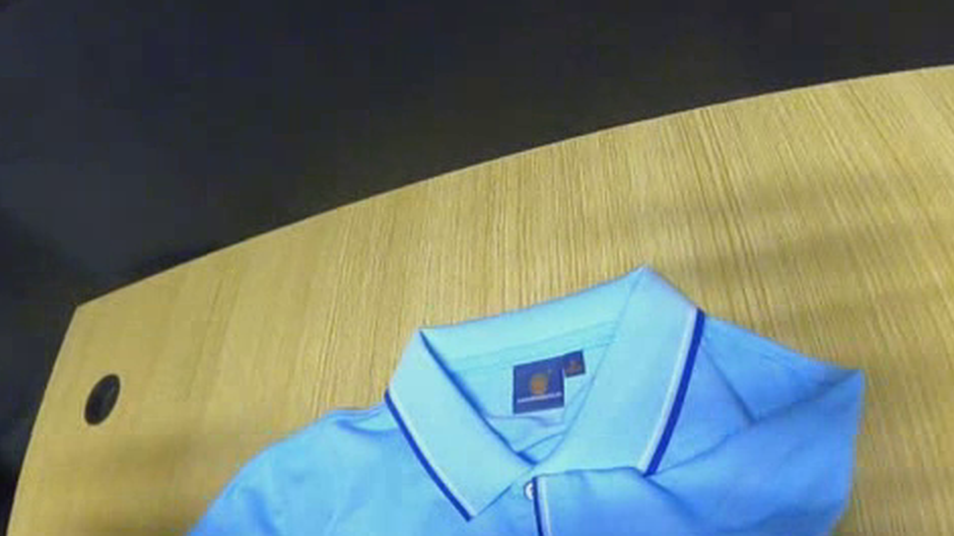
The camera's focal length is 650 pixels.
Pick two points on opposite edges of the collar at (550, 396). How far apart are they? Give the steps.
Real size ~ 15.8 cm
Endpoints: (406, 436), (696, 356)
Size in the image = sqrt((696 - 406)**2 + (436 - 356)**2) = 301 px
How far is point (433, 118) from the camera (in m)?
0.412
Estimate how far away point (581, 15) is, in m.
0.325
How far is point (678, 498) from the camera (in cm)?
27.3
